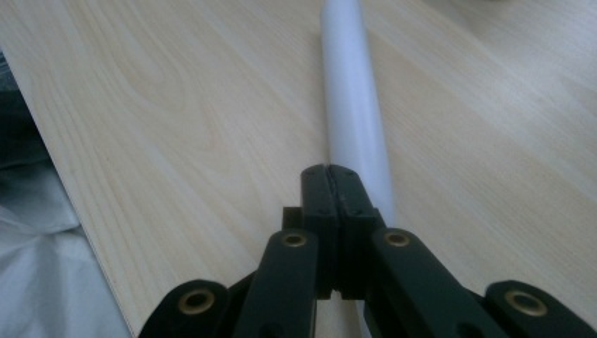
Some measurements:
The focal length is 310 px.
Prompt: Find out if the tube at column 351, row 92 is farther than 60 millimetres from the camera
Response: yes

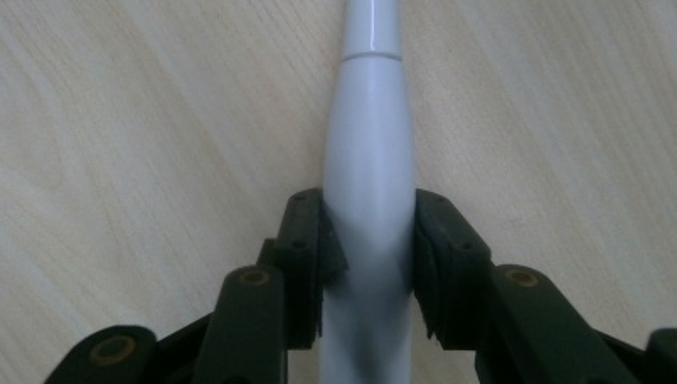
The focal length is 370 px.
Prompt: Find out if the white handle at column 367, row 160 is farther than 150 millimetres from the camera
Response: no

